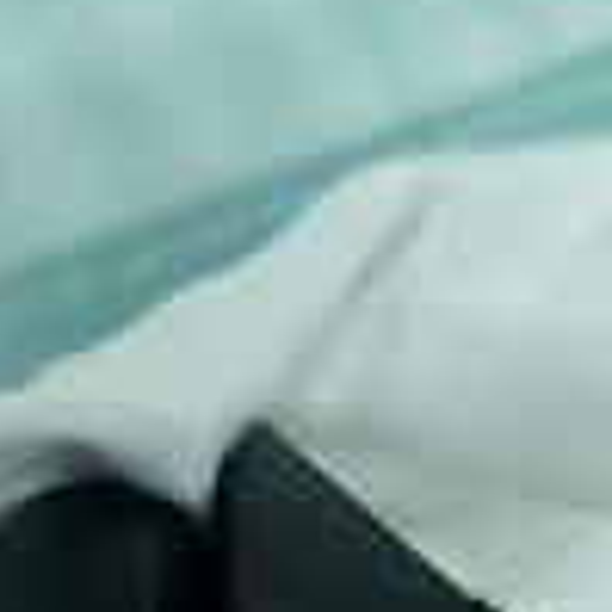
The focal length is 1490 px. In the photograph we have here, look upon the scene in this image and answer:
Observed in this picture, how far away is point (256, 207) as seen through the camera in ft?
2.128

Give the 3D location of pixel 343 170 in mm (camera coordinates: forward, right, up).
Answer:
(675, 17, 62)

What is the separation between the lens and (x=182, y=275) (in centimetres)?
62.2

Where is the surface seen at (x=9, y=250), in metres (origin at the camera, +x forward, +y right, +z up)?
(0.594, -0.120, 0.022)

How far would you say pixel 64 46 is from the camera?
2.113 ft

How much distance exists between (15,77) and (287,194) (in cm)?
12.9

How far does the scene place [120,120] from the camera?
639mm

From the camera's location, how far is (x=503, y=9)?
0.749m

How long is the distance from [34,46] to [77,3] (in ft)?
0.107

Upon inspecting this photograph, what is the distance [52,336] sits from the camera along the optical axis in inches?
23.10

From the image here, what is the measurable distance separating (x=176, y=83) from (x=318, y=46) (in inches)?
3.07

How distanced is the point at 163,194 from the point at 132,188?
0.014 metres

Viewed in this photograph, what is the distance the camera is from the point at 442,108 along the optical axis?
2.329 feet

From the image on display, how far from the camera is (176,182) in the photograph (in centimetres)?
63.8

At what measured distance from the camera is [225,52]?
67.5cm

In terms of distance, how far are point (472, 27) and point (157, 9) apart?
0.164m

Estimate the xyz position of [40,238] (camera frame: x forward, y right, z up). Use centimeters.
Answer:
(60.2, -10.8, 2.8)
